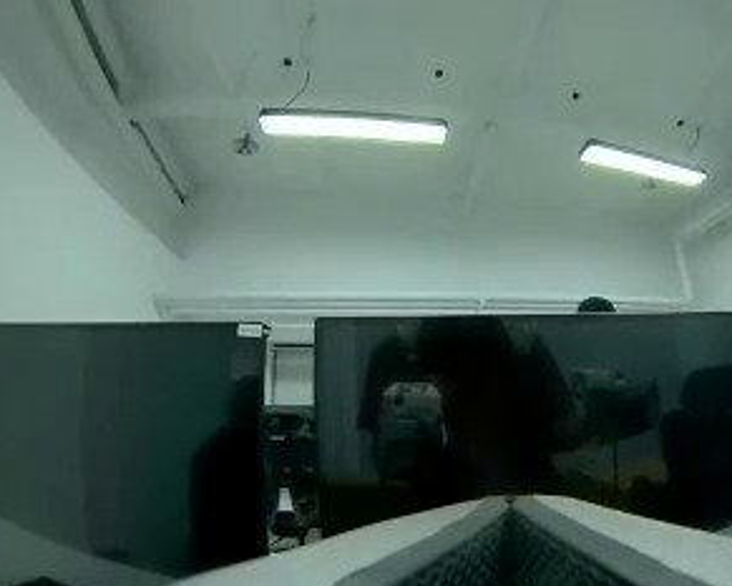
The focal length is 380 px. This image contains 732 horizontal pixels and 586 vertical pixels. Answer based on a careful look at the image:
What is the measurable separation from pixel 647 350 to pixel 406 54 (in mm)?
2742

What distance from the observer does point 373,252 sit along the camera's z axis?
11.666 feet

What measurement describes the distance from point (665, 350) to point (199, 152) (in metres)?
3.914

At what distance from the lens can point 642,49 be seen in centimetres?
192.6

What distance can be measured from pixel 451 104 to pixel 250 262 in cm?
222.3

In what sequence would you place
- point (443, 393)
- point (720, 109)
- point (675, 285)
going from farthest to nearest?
point (675, 285) > point (720, 109) > point (443, 393)

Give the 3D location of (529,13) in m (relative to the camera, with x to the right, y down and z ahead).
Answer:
(0.890, -1.801, 1.958)

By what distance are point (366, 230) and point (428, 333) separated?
336.0cm

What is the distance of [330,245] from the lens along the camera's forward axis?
360.8cm

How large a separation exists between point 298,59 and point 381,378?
2.870 m

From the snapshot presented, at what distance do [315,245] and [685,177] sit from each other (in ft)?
10.641

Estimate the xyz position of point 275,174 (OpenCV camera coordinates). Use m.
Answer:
(-0.878, -1.100, 3.686)

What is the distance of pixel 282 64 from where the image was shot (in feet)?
8.588

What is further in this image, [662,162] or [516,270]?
[516,270]

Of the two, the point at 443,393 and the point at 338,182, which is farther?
the point at 338,182

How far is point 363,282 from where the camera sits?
11.472 ft

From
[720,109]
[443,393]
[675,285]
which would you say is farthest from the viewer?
[675,285]

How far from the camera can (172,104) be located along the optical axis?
108.82 inches

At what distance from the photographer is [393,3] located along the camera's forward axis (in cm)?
210.8

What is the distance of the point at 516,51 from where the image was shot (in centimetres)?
223.5

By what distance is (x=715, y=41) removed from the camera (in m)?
1.637

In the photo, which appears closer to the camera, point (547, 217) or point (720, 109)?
point (720, 109)

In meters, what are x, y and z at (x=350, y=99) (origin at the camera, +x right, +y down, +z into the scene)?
(-0.173, -1.451, 2.811)
